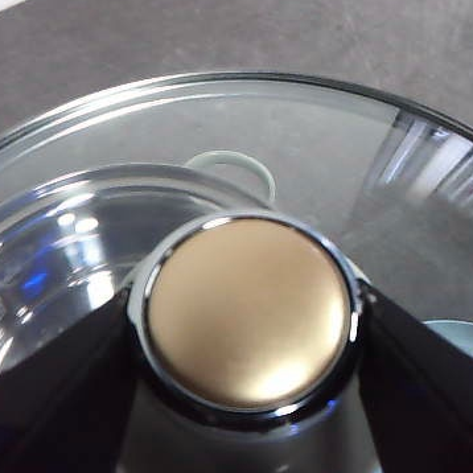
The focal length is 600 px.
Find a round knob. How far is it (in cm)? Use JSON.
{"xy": [250, 309], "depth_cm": 10.2}
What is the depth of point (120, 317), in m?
0.11
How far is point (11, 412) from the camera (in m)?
0.08
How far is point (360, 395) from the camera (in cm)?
11.8
